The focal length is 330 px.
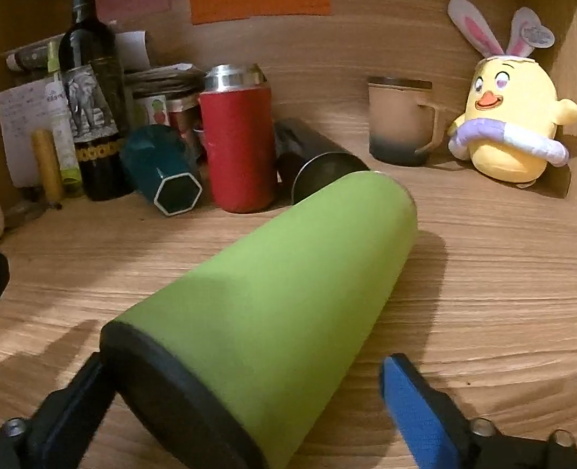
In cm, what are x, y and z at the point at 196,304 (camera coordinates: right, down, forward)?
(-2.3, 1.8, 8.1)

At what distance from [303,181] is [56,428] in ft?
0.68

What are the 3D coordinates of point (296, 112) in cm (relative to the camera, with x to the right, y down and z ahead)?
(1.6, -18.7, 48.4)

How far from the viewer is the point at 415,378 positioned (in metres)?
0.09

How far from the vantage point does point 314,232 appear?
12.2cm

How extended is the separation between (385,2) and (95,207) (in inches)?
19.17

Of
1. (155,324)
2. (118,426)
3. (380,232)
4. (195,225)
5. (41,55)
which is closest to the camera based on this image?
(155,324)

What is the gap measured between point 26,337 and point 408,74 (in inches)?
21.47

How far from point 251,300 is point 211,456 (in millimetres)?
44

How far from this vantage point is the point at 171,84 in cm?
36.3

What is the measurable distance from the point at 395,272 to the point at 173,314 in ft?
0.37

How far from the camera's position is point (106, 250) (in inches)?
9.45

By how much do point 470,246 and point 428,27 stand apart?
0.37 meters

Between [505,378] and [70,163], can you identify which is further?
[70,163]

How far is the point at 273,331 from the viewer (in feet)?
0.27

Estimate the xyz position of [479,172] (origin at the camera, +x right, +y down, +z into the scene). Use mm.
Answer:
(276, -93, 415)

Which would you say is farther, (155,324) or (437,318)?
(437,318)

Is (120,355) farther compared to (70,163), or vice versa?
(70,163)

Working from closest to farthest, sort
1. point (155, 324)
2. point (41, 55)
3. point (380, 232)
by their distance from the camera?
point (155, 324), point (380, 232), point (41, 55)

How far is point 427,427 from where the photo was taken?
0.246ft

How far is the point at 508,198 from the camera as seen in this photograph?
0.33 meters

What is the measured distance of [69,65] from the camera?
0.891 feet

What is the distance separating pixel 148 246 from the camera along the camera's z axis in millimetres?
243
